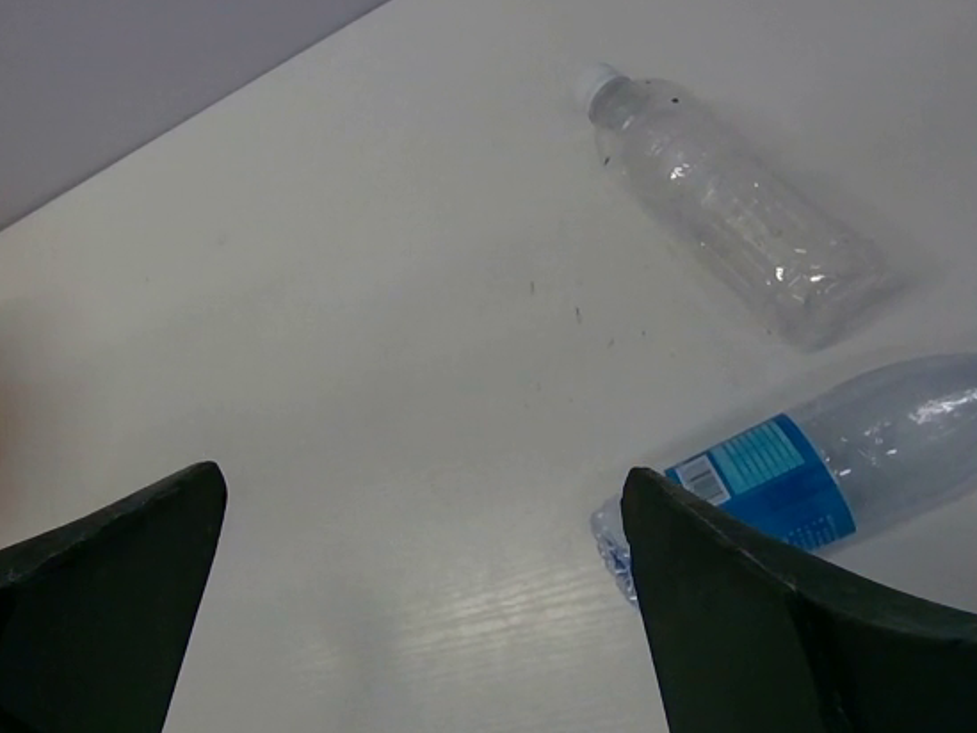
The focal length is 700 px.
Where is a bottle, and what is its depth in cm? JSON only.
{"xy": [792, 264], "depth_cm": 38.1}
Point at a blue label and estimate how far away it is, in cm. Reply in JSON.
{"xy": [764, 474], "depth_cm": 31.1}
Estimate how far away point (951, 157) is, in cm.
36.8
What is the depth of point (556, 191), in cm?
45.7
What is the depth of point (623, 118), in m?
0.401
